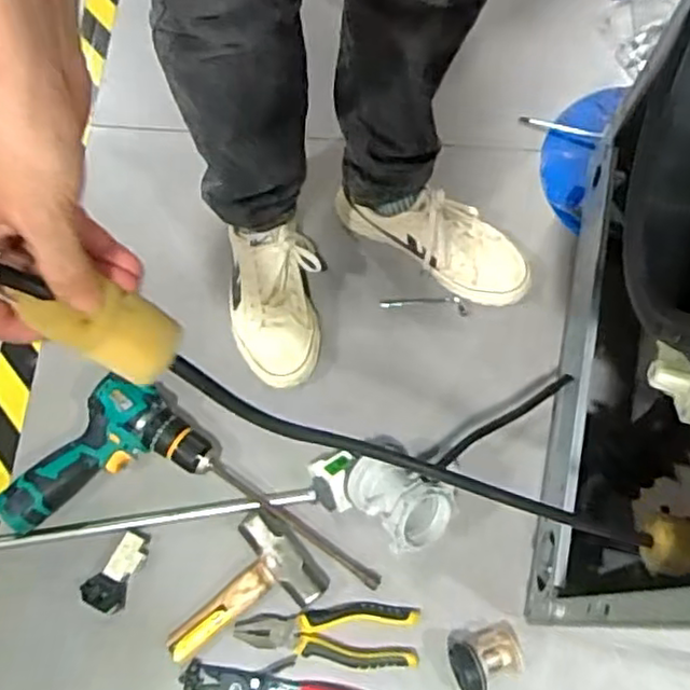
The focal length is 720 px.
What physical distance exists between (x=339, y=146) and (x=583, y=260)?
0.396 m

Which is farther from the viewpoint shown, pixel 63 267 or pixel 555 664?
pixel 555 664

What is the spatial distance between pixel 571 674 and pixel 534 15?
0.918 m

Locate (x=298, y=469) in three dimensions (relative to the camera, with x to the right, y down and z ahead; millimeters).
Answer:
(-57, 151, 866)

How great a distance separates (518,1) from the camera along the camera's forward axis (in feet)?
3.625

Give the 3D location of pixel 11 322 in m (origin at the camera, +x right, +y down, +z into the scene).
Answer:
(-0.155, -0.010, 0.332)

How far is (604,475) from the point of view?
0.724 m

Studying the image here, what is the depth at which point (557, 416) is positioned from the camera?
0.813m

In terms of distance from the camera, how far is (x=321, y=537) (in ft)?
2.600

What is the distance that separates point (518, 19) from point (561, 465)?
0.708 metres

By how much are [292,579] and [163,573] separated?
14.9 centimetres

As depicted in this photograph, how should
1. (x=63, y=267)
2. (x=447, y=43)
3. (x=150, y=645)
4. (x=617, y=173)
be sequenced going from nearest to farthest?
(x=63, y=267), (x=447, y=43), (x=150, y=645), (x=617, y=173)

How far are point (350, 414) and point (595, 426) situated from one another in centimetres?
27.5

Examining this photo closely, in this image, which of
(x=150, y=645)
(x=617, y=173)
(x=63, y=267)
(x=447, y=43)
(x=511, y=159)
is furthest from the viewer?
(x=511, y=159)

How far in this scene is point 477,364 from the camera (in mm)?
865

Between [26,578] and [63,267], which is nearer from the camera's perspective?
[63,267]

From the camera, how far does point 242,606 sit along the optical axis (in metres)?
0.755

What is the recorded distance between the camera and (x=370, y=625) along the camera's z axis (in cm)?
75.6

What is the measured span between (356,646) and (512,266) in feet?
1.544

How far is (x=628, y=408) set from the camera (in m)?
0.854

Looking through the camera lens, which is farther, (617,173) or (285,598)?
(617,173)

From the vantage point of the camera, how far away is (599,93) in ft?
3.262

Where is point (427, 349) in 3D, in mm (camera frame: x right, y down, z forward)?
(101, 6, 880)
